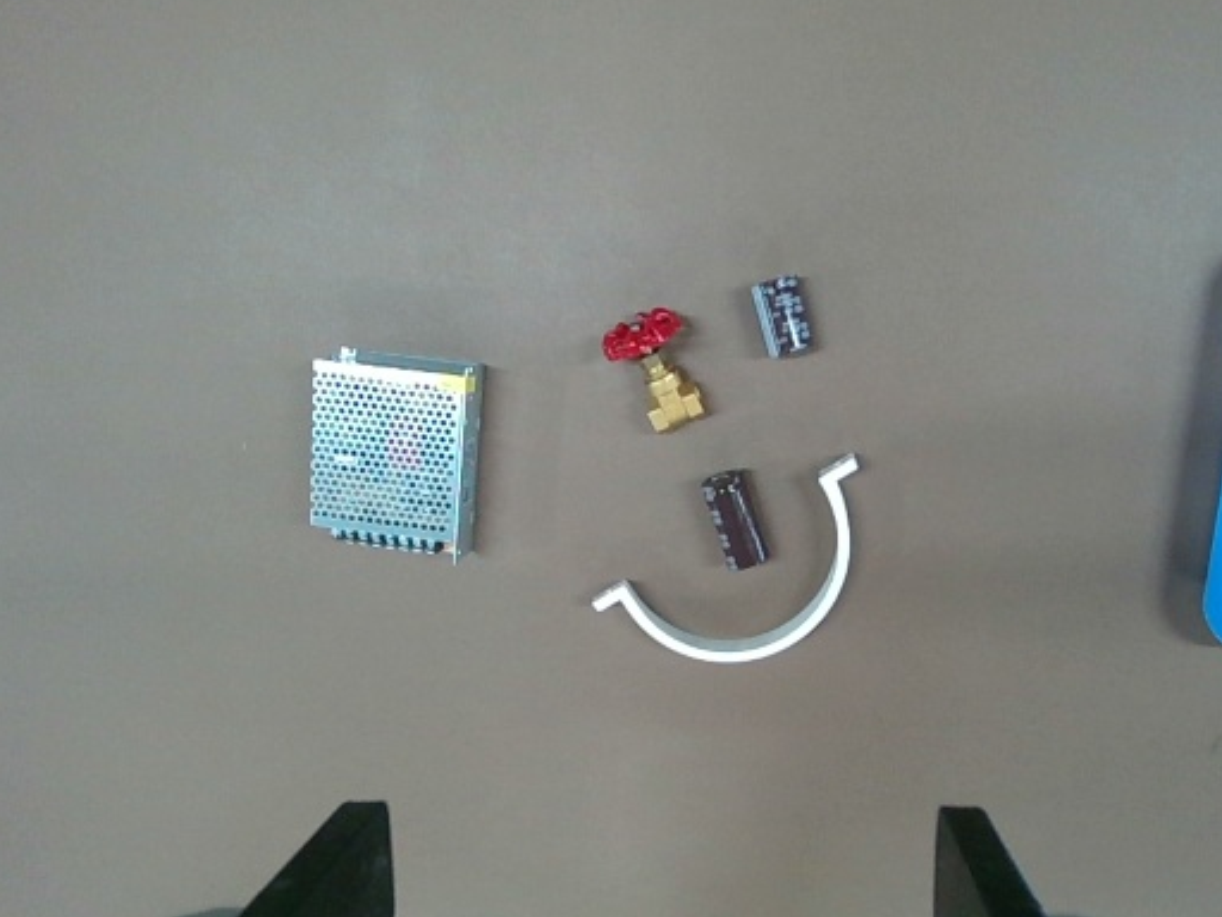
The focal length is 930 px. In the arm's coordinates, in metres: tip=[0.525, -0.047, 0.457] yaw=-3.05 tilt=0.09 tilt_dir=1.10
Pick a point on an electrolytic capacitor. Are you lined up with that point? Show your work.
Electrolytic capacitor: at (726, 490)
Spot straight below the gripper: (737, 491)
Offset right in the image ≈ -0.007 m
Offset up in the image ≈ 0.001 m
Image right, in the arm's axes = (cos(yaw), sin(yaw)) = (cos(-3.05), sin(-3.05)) = (-0.996, -0.091)
Image up, in the arm's axes = (-sin(yaw), cos(yaw)) = (0.091, -0.996)
Move = offset right · image right + offset up · image up = -0.007 · (-0.996, -0.091) + 0.001 · (0.091, -0.996) = (0.007, 0.000) m
Goal = tip + move = (0.525, -0.047) + (0.007, 0.000) = (0.532, -0.047) m
Length of the move = √(0.007² + 0.000²) = 0.007 m
Lined up (within 0.02 m)? 0.007 < 0.02, so yes
